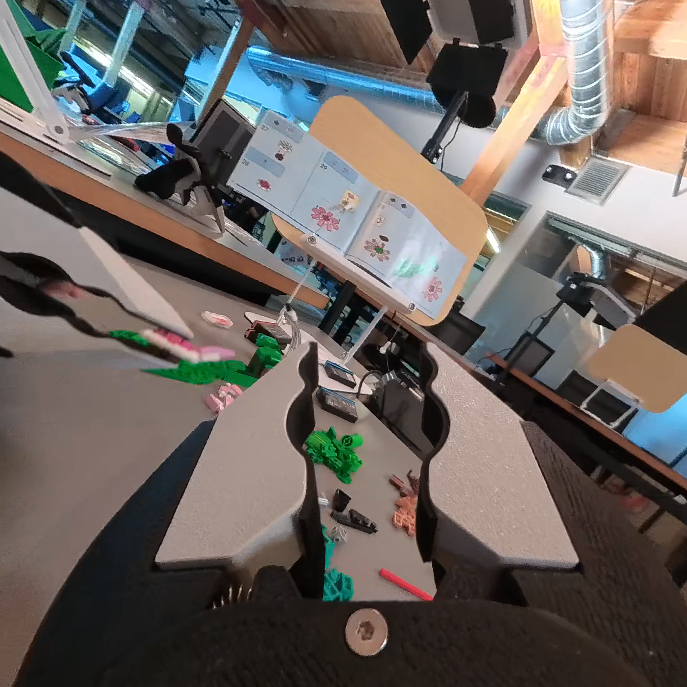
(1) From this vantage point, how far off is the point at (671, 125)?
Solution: Approximately 323.5 cm.
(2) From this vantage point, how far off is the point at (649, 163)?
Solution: Approximately 329.2 cm.
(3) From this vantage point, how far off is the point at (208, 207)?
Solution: Approximately 75.9 cm.
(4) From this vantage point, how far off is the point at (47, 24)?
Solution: Approximately 568.9 cm.
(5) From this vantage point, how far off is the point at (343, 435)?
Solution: Approximately 39.8 cm.
